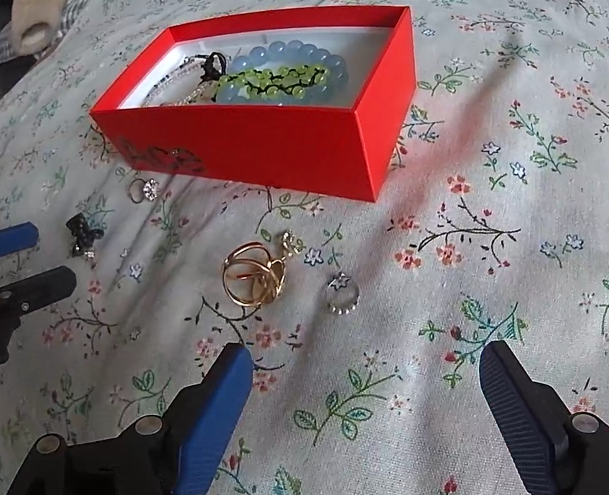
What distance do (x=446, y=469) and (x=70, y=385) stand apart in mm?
189

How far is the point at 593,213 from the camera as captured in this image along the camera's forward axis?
0.148 meters

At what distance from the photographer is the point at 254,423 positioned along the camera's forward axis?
0.138 meters

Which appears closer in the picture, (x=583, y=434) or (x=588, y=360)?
(x=583, y=434)

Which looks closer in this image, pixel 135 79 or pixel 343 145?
pixel 343 145

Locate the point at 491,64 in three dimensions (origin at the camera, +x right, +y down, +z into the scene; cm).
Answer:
(12.0, -12.3, 21.3)

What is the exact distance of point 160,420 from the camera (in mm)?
79

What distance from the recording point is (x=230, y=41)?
22.4 cm

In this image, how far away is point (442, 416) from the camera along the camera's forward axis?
12.7 centimetres

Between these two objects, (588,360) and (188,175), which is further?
(188,175)

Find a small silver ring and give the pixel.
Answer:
[344,296]

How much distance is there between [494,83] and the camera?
0.656 feet

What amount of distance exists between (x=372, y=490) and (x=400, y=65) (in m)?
0.189

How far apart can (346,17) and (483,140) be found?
0.335 feet

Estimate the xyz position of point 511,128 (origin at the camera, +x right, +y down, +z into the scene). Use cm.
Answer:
(10.9, -6.5, 17.8)

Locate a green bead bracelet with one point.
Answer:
(272, 81)

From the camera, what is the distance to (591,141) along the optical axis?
0.546 feet

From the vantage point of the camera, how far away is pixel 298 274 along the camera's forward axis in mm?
173

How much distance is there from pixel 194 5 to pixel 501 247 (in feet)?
1.502
